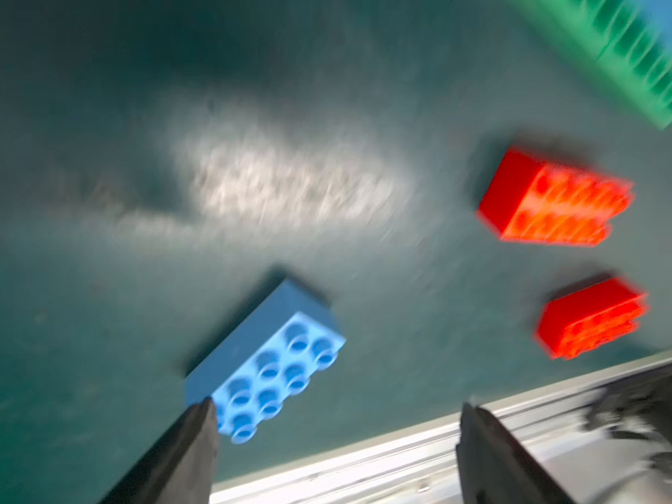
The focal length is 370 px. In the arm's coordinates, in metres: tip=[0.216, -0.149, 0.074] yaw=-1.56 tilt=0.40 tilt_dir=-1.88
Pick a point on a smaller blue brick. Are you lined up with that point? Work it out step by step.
Smaller blue brick: at (285, 344)
Spot straight below the gripper: (278, 269)
Error right in the picture ≈ -0.004 m
Error up in the picture ≈ -0.019 m
Picture right, in the arm's axes = (cos(yaw), sin(yaw)) = (cos(-1.56), sin(-1.56)) = (0.011, -1.000)
Picture up, in the arm's axes = (-sin(yaw), cos(yaw)) = (1.000, 0.011)
Move = error right × picture right + error up × picture up = -0.004 × (0.011, -1.000) + (-0.019) × (1.000, 0.011) = (-0.019, 0.004) m
Target = tip + move = (0.216, -0.149) + (-0.019, 0.004) = (0.197, -0.145) m
Distance to move = √((-0.019)² + 0.004²) = 0.019 m
Lined up (within 0.02 m)? 0.019 < 0.02, so yes
